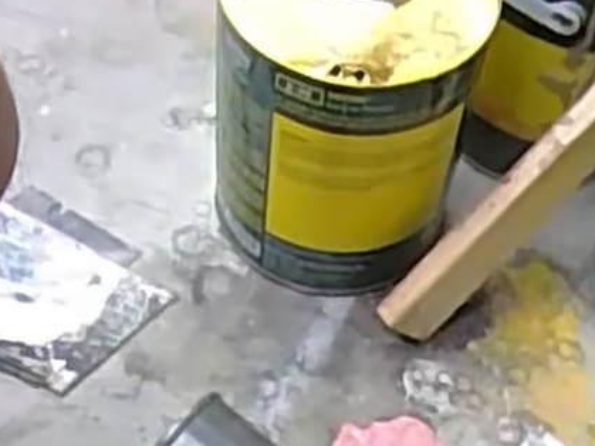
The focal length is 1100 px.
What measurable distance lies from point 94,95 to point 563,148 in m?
0.385

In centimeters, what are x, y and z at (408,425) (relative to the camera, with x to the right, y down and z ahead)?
(7.1, 12.8, 69.7)

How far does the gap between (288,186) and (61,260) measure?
18.5 cm

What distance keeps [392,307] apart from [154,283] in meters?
0.170

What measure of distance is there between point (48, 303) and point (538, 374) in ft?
1.076

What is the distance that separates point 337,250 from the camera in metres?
0.711

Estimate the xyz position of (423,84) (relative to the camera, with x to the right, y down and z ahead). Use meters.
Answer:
(0.069, -0.075, 0.595)

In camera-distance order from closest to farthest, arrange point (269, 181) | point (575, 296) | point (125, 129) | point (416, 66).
point (416, 66)
point (269, 181)
point (575, 296)
point (125, 129)

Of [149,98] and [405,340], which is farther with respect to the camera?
[149,98]

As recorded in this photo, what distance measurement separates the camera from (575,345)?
738 mm

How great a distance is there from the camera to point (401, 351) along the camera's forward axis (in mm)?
731

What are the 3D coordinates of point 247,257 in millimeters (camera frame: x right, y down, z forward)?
(-33, 24, 756)

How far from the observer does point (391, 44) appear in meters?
0.616

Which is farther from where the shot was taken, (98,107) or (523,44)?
(98,107)

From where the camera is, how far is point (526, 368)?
0.724m

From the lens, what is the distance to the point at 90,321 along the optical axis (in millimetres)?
726

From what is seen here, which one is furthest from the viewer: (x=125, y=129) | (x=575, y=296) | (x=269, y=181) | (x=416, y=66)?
(x=125, y=129)

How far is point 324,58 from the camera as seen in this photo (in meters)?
0.599

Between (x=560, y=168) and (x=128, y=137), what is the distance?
336 millimetres

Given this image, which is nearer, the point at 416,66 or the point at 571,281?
the point at 416,66

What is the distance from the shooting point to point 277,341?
727 millimetres

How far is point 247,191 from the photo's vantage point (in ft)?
2.316

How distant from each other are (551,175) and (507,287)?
0.120 m
